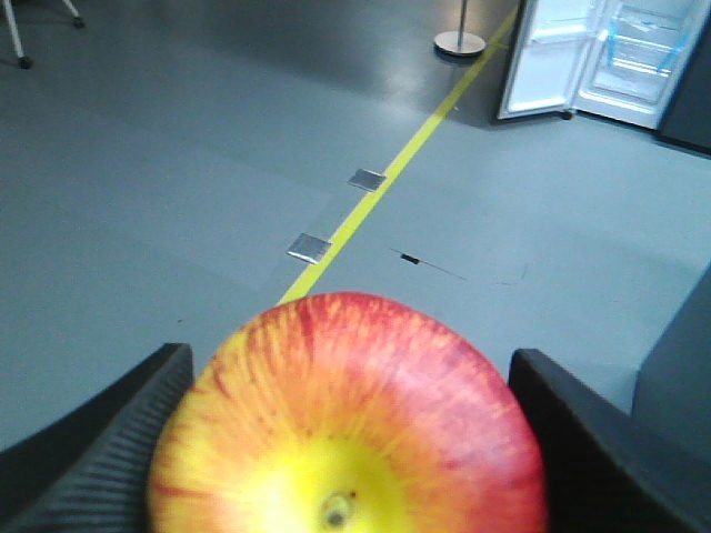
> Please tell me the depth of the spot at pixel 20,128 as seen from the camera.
2.275 meters
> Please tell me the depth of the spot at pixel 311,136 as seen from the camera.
2.311 meters
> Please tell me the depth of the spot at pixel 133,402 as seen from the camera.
0.092 meters
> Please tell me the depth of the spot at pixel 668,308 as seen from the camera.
1.675 meters
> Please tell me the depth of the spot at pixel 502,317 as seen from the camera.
1.630 meters
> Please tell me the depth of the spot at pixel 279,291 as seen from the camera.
1.672 meters
